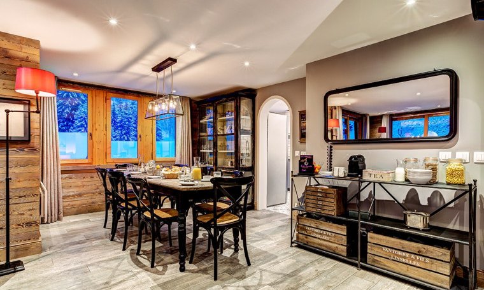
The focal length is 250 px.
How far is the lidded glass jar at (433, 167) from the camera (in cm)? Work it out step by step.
Endpoints: (430, 156), (430, 183)
Actual span ≈ 26.0 cm
Span in the image = 183 - 156 = 27 px
Distance = focal length × actual span / span in the image = 250 × 26.0 / 27 = 240.7 cm
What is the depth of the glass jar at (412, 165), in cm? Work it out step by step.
Endpoints: (409, 157), (409, 180)
Actual span ≈ 23.9 cm
Span in the image = 180 - 157 = 23 px
Distance = focal length × actual span / span in the image = 250 × 23.9 / 23 = 259.8 cm
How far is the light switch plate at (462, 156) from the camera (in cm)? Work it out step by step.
Endpoints: (455, 157), (469, 157)
Actual span ≈ 13.9 cm
Span in the image = 469 - 455 = 14 px
Distance = focal length × actual span / span in the image = 250 × 13.9 / 14 = 248.2 cm
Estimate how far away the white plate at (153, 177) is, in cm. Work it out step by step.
Endpoints: (145, 177), (161, 177)
Actual span ≈ 20.7 cm
Span in the image = 161 - 145 = 16 px
Distance = focal length × actual span / span in the image = 250 × 20.7 / 16 = 323.4 cm
